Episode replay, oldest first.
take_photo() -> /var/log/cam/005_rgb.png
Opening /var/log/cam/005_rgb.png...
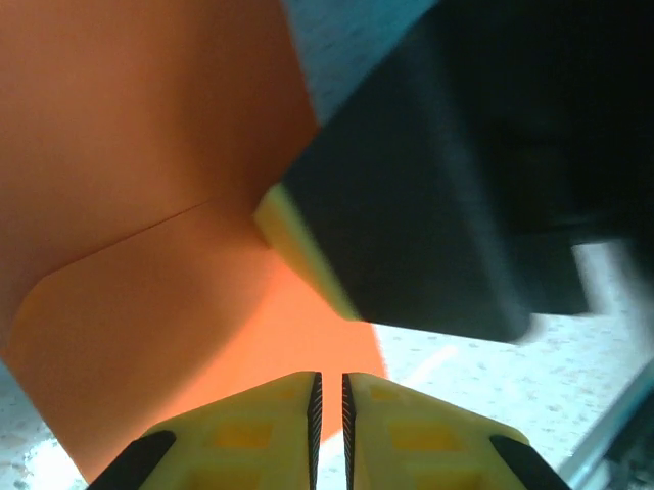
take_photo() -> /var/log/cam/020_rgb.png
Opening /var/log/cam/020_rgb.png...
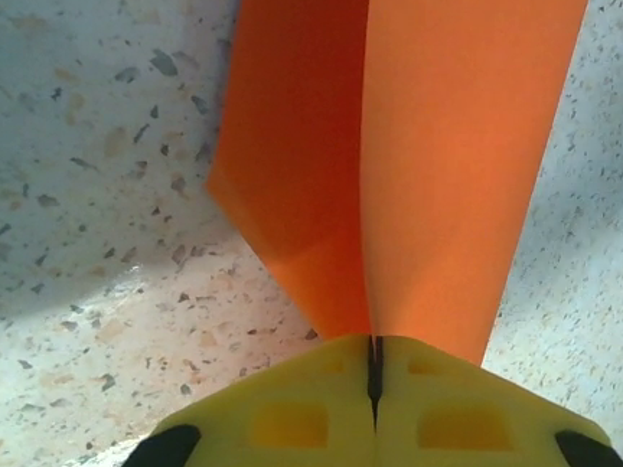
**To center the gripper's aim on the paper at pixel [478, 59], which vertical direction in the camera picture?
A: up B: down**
A

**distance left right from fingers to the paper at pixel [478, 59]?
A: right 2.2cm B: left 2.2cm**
A

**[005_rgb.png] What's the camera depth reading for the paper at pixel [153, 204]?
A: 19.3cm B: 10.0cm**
B

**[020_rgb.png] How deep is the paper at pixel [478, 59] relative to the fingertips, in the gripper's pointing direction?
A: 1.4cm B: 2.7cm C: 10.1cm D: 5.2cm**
D

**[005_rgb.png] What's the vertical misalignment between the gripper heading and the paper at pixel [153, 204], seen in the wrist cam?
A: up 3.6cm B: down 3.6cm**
A

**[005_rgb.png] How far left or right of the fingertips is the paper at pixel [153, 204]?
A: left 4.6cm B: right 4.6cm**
A

